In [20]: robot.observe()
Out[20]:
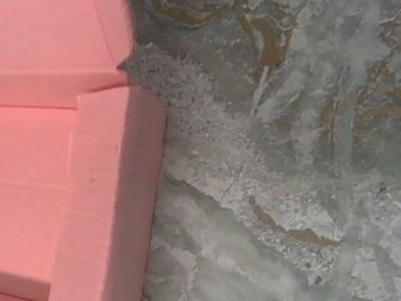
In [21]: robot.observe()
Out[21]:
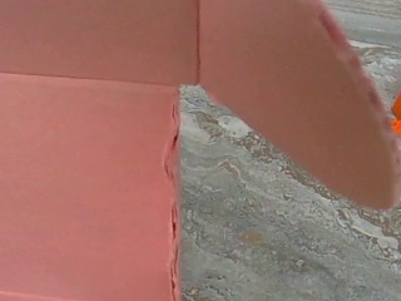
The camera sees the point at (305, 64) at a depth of 6.3 cm.
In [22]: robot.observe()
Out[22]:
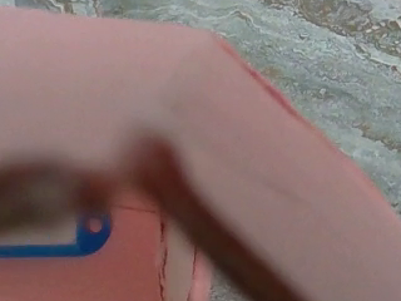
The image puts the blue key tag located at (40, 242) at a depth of 16.6 cm.
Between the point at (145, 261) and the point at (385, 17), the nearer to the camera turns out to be the point at (145, 261).
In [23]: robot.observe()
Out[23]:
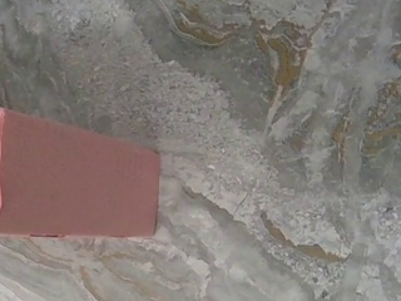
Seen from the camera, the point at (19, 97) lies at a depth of 29.4 cm.
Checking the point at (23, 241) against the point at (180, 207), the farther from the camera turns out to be the point at (23, 241).
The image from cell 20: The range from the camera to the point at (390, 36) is 19.9 cm.
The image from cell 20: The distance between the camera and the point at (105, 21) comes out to 17.9 cm.
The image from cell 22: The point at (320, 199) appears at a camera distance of 6.2 cm.
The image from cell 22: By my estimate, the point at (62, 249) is 16.6 cm from the camera.
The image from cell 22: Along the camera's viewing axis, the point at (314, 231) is 6.0 cm out.
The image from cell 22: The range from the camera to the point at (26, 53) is 6.0 cm.
